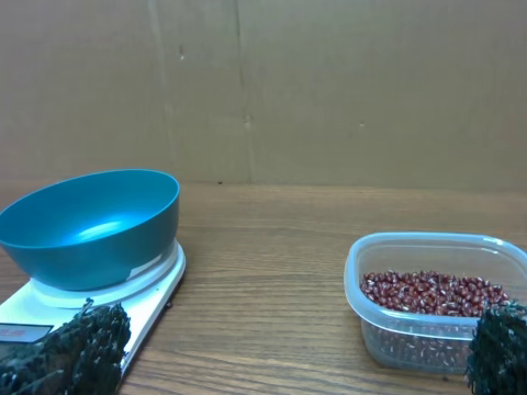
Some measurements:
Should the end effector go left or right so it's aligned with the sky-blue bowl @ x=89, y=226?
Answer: Left, that's it.
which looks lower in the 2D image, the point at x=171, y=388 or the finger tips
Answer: In the 2D image, the point at x=171, y=388 appears lower than the finger tips.
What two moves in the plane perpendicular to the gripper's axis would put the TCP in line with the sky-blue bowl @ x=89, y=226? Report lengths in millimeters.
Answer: Move the gripper 256 millimeters left and 136 millimeters down.
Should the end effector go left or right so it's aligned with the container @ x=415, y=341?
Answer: Right, that's it.
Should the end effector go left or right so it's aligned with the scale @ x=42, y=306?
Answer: Left, that's it.
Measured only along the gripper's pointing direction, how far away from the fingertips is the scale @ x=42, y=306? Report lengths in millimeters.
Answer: That'd be 187 millimeters.
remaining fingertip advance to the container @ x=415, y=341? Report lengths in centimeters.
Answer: About 11.7 centimeters, forward only.
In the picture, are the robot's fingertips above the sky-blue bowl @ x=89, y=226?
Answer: No.
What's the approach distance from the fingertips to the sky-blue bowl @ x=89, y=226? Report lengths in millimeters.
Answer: Close to 293 millimeters.
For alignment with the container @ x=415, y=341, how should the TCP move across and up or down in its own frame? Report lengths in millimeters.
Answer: To line the gripper up with the container @ x=415, y=341 in its own frame, it should move 79 millimeters right and 130 millimeters down.
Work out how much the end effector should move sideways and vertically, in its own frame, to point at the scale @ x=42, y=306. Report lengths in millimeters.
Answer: The alignment correction needed for the scale @ x=42, y=306 in the gripper's frame is 250 millimeters left and 164 millimeters down.
